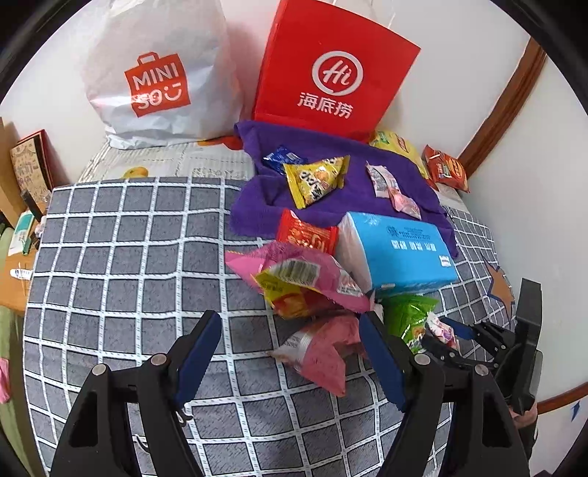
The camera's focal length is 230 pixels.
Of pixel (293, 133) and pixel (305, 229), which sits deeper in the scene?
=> pixel (293, 133)
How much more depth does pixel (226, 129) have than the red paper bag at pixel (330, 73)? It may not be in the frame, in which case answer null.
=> 6.0 centimetres
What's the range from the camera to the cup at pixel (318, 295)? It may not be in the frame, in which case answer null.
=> null
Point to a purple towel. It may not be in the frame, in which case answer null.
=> (352, 205)
